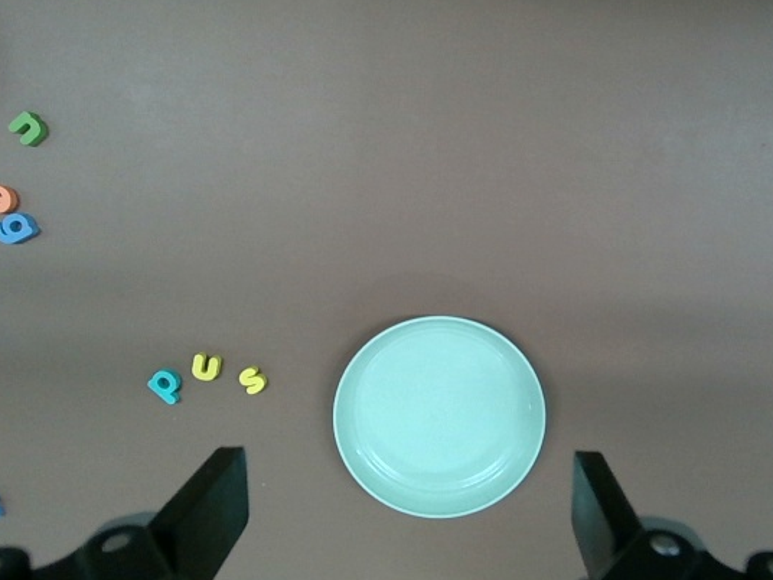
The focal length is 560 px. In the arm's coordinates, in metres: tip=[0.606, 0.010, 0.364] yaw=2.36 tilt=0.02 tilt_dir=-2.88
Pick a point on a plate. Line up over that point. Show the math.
Plate: at (440, 401)
Going straight down, the gripper lands at: (433, 285)
Error right in the image ~ 0.005 m
Error up in the image ~ -0.113 m
Image right, in the arm's axes = (cos(yaw), sin(yaw)) = (cos(2.36), sin(2.36)) = (-0.710, 0.704)
Image up, in the arm's axes = (-sin(yaw), cos(yaw)) = (-0.704, -0.710)
Move = error right * image right + error up * image up = 0.005 * (-0.710, 0.704) + (-0.113) * (-0.704, -0.710) = (0.076, 0.084) m
New position = tip + move = (0.606, 0.010) + (0.076, 0.084) = (0.682, 0.094) m
Distance to move = sqrt(0.076**2 + 0.084**2) = 0.113 m
Lined up before moving (within 0.02 m)? 0.113 >= 0.02, so no
